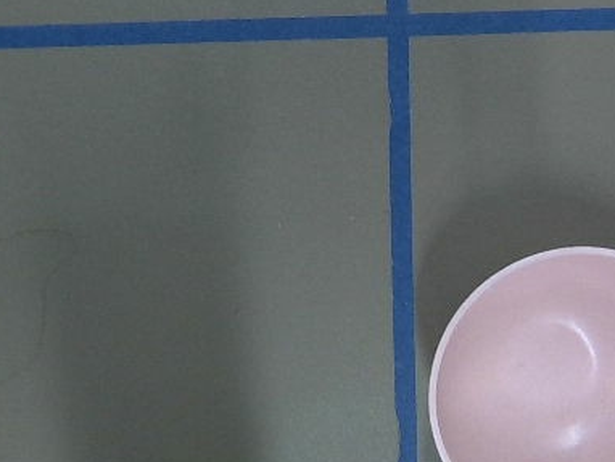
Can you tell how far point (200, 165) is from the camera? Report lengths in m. Point (200, 165) sits about 0.352 m away.
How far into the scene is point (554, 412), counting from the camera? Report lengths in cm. That's 33.6 cm.
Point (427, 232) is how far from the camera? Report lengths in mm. Around 349 mm.
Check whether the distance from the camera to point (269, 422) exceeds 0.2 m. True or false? True.
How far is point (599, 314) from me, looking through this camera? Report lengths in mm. Somewhere near 327 mm.
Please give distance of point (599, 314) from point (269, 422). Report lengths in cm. It's about 16.1 cm.
